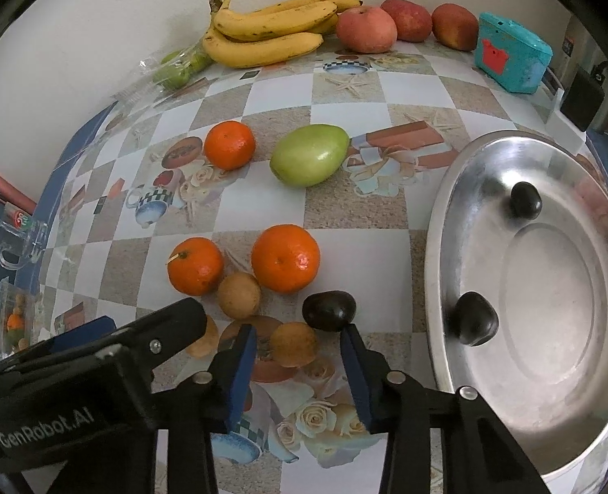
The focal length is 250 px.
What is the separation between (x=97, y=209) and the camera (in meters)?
0.23

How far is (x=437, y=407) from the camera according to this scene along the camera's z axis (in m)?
0.06

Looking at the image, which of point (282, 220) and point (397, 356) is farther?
point (282, 220)

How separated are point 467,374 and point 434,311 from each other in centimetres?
5.3

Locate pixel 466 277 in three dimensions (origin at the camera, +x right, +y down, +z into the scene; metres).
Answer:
(0.096, 0.016, 0.125)

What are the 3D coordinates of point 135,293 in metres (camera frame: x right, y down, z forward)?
(-0.140, 0.036, 0.172)

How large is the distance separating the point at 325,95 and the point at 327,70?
5.2 centimetres

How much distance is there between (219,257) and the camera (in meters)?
0.15

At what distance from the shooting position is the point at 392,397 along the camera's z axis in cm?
6.7

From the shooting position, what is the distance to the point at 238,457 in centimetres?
11.1

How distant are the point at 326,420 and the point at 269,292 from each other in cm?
8.3

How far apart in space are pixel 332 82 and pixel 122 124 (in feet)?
1.16

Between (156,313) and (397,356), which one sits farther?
(397,356)

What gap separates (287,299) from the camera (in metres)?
0.15

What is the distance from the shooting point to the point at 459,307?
10.7 centimetres

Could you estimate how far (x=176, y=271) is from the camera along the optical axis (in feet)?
0.45

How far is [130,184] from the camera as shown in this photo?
228 mm

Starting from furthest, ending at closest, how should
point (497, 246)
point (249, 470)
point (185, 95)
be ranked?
point (185, 95) → point (497, 246) → point (249, 470)

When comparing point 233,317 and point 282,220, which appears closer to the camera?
point 233,317

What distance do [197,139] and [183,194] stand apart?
6.8cm

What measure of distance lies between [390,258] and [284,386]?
96 mm

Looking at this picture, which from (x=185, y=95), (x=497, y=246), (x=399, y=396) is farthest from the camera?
(x=185, y=95)

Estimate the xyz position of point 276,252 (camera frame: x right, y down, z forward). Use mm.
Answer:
(-14, 3, 124)
